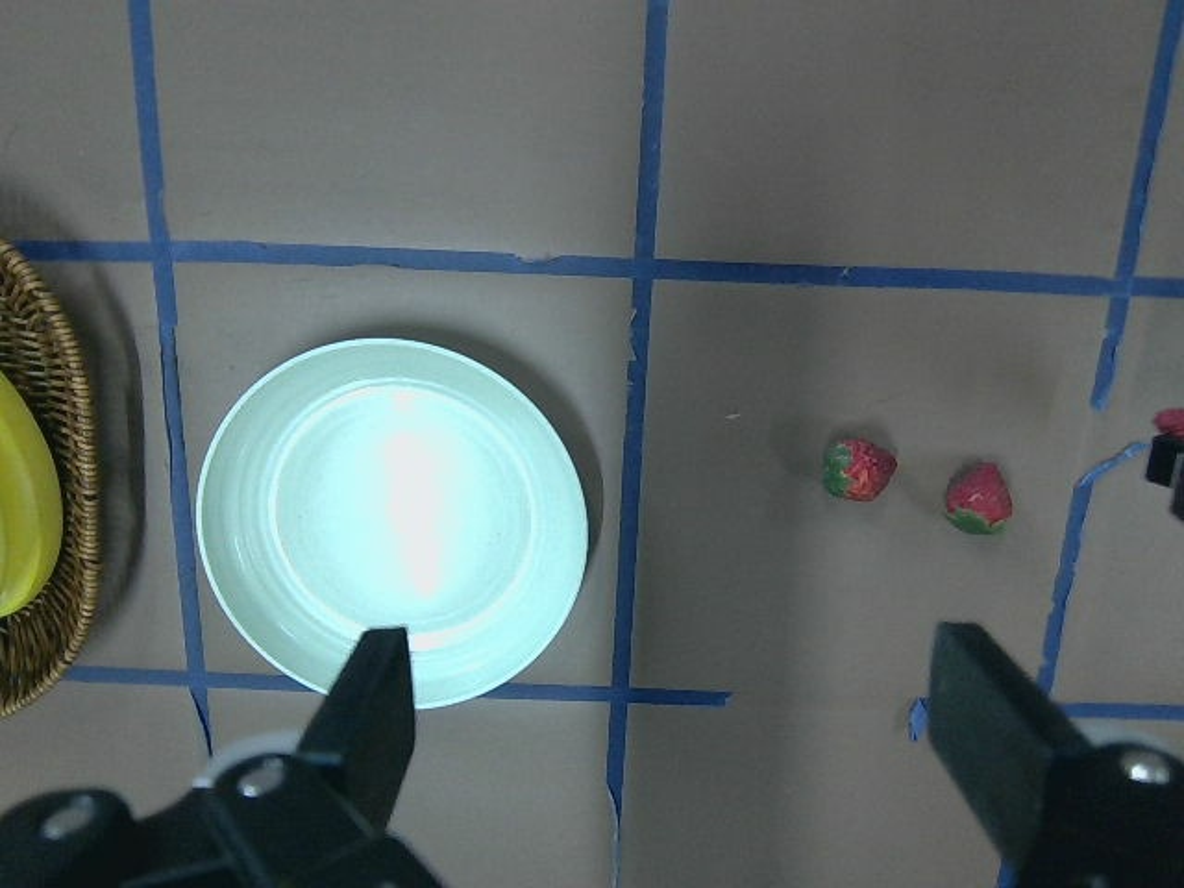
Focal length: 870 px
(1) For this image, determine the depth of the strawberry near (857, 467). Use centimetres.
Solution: Roughly 42.6 centimetres.
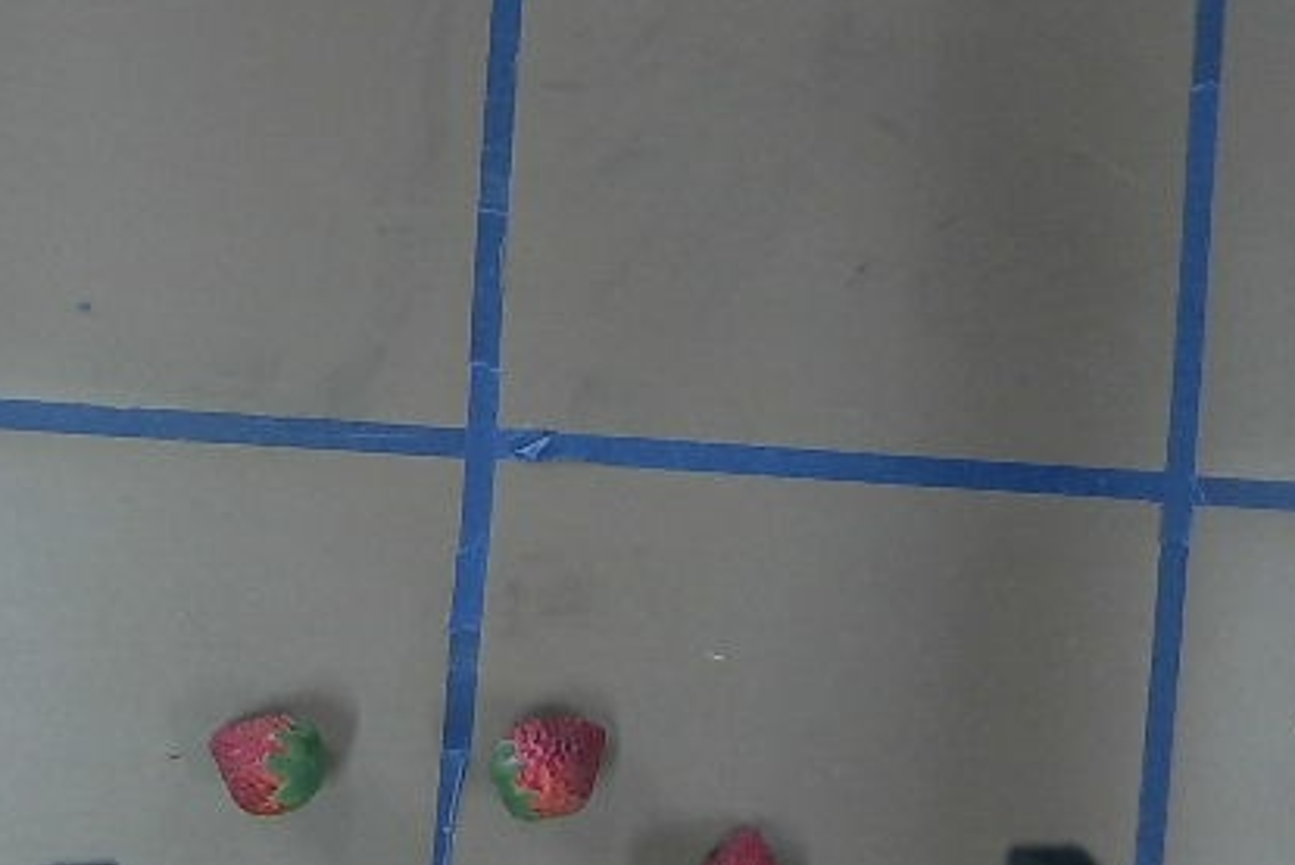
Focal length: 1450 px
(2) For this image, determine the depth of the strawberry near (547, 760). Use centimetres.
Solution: Roughly 45.1 centimetres.
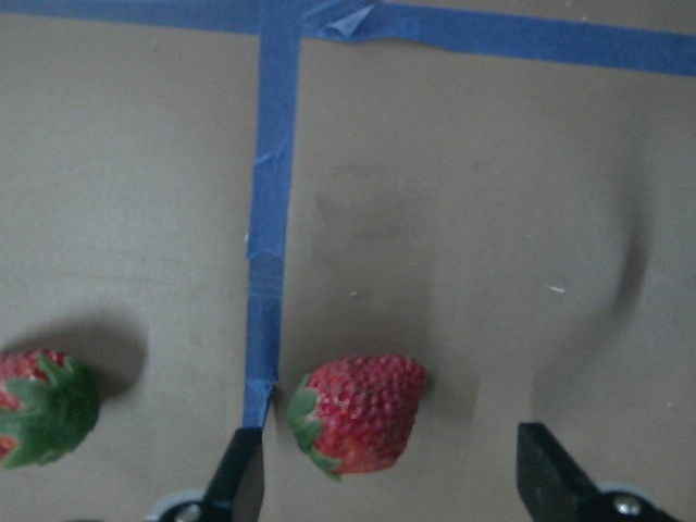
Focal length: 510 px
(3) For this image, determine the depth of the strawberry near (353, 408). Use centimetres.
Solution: Roughly 12.9 centimetres.
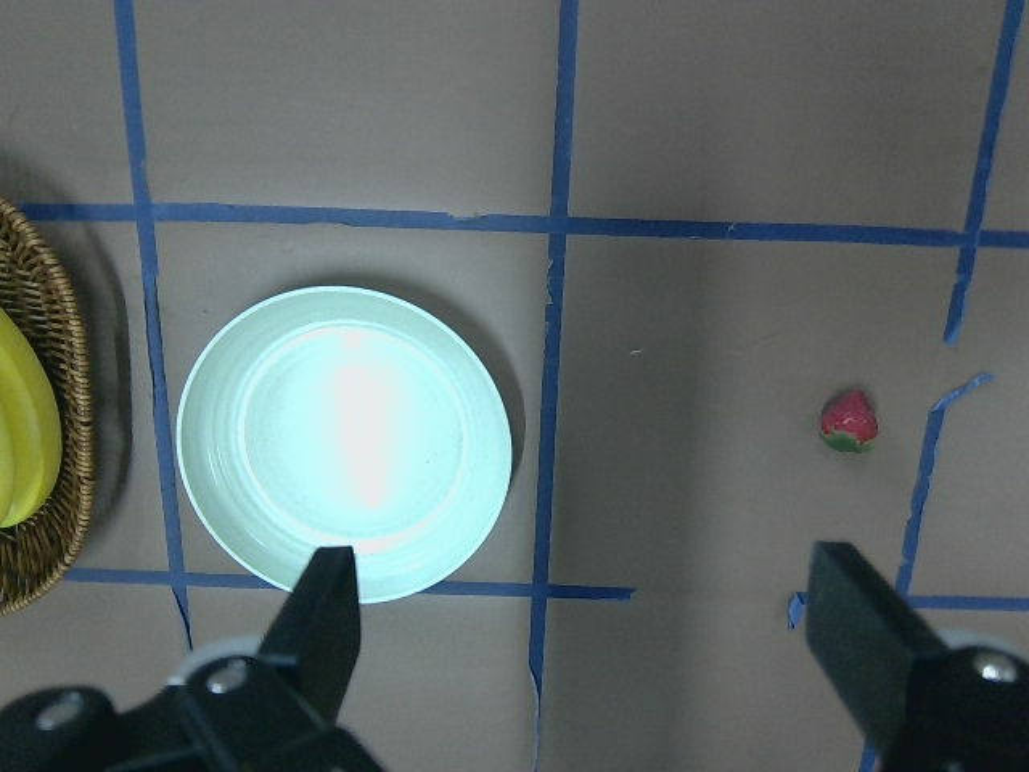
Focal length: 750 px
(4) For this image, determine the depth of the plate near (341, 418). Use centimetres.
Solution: Roughly 45.8 centimetres.
